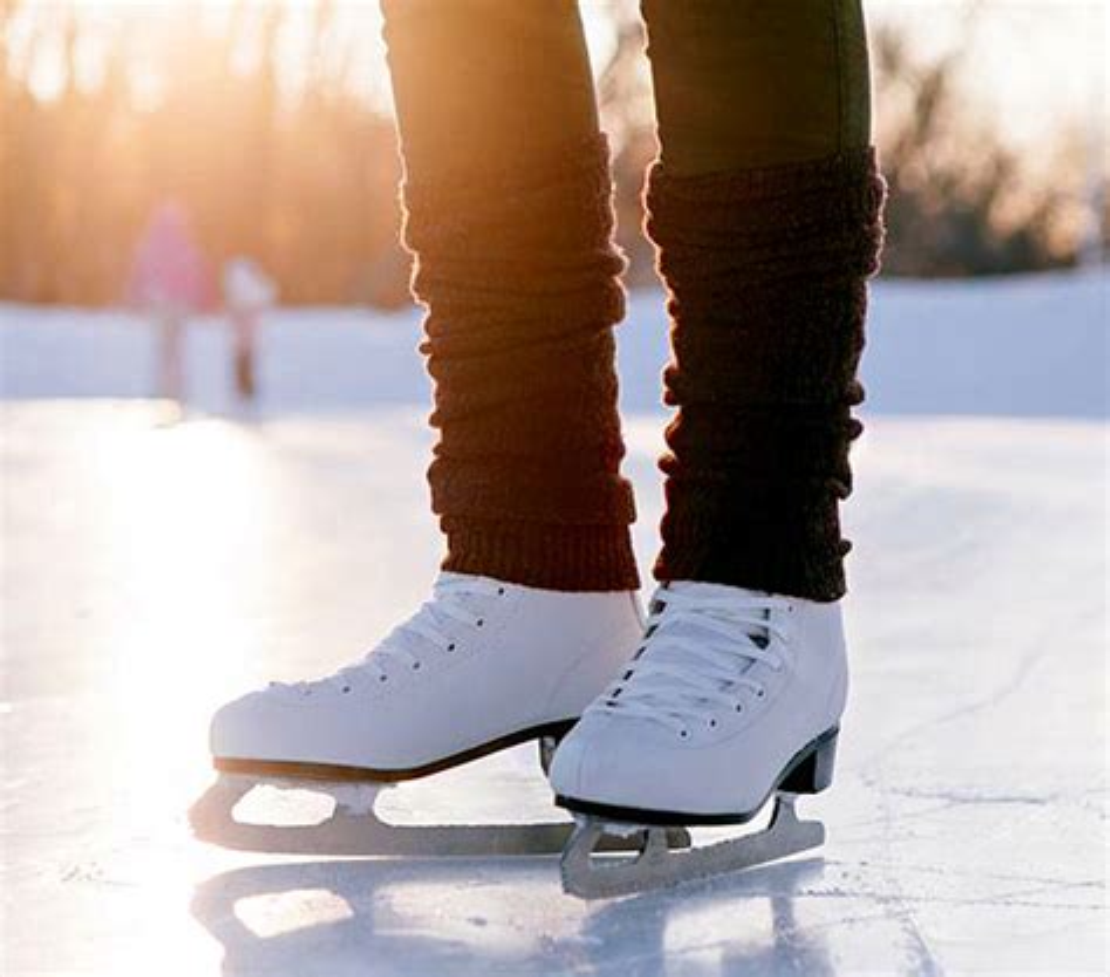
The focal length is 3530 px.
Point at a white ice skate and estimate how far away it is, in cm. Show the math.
Position in the image: (420, 715)
Opposite edges: (195, 828), (640, 617)
Apparent size = √((640 − 195)² + (828 − 617)²) = 492 px
Actual size ≈ 25.7 cm
Distance = focal length × actual size ÷ apparent size = 3530 × 25.7 ÷ 492 = 184.4 cm
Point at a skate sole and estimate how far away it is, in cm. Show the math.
Position in the image: (387, 771)
Opposite edges: (223, 771), (570, 729)
Apparent size = √((570 − 223)² + (771 − 729)²) = 350 px
Actual size ≈ 17.9 cm
Distance = focal length × actual size ÷ apparent size = 3530 × 17.9 ÷ 350 = 180.5 cm
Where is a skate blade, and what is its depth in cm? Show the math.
Position in the image: (364, 825)
Opposite edges: (190, 811), (687, 839)
Apparent size = √((687 − 190)² + (839 − 811)²) = 498 px
Actual size ≈ 25.4 cm
Distance = focal length × actual size ÷ apparent size = 3530 × 25.4 ÷ 498 = 180.0 cm
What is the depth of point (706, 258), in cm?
174.4
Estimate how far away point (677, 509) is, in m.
1.77
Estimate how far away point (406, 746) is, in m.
1.83
